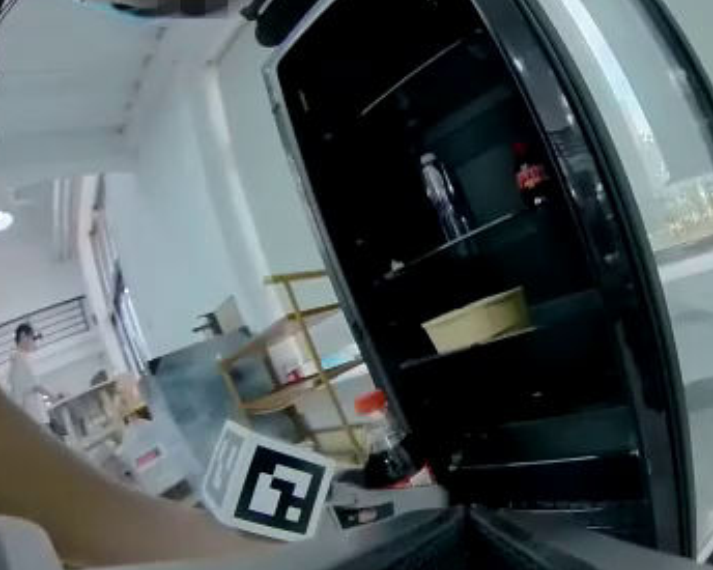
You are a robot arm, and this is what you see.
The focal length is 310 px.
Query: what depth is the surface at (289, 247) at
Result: Maybe 165.2 centimeters.
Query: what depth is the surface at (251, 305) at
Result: Maybe 168.6 centimeters.
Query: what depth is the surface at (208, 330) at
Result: Maybe 177.1 centimeters.
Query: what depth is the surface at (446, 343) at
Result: Maybe 39.8 centimeters.
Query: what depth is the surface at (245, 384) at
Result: Maybe 148.0 centimeters.
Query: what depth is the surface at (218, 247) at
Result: Maybe 176.4 centimeters.
